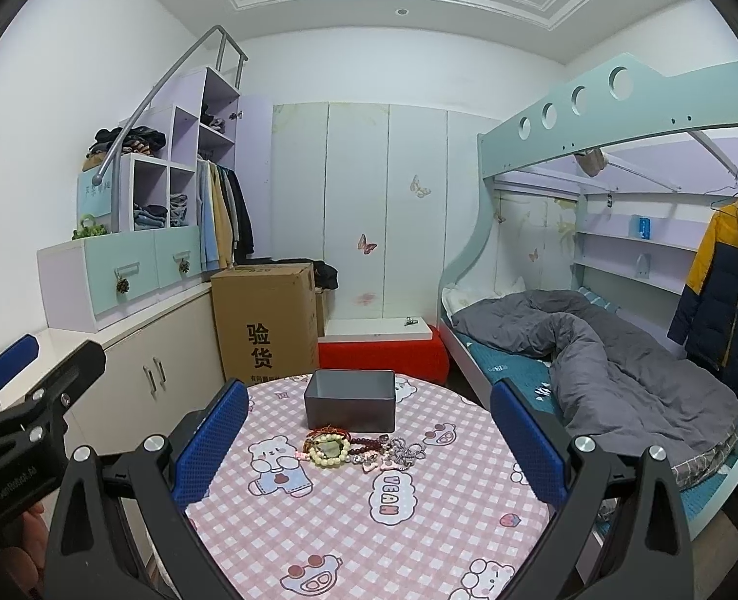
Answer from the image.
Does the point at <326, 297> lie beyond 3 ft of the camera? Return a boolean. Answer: true
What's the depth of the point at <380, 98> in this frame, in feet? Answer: about 5.5 ft
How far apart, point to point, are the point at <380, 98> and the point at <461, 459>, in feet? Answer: about 6.7 ft
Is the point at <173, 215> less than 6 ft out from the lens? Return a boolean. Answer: true
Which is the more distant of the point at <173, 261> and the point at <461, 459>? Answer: the point at <173, 261>
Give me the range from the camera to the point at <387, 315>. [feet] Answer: about 6.7 ft
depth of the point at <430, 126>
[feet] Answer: about 5.7 ft
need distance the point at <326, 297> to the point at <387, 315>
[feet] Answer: about 1.4 ft
